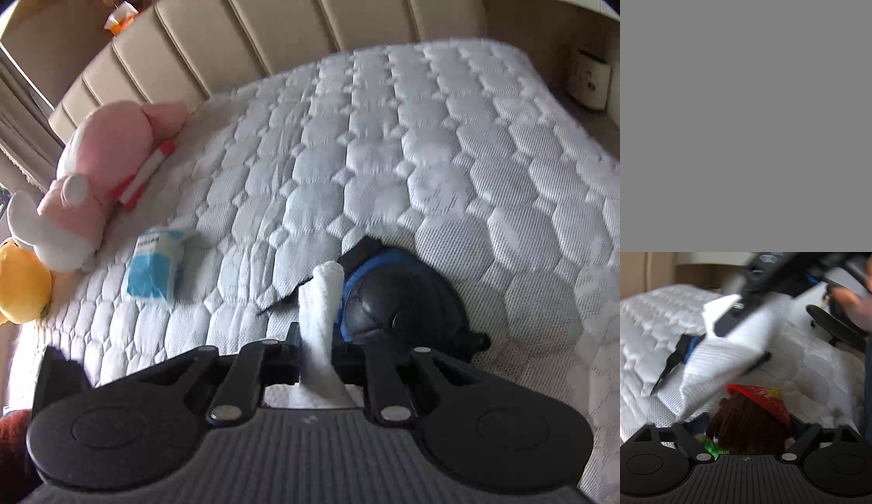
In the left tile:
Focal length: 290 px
Depth order question: does the white cloth at (320, 310) come after the spot at pixel (473, 280) going away from the camera? Reply YES or NO. NO
What distance is the bed at (446, 163) from the camera at? approximately 27.4 centimetres
how much further is the spot at pixel (139, 64) than the spot at pixel (473, 195) from the cam approximately 30.4 centimetres
What depth would a depth sensor at the camera report for the spot at pixel (199, 269)? approximately 33.7 centimetres
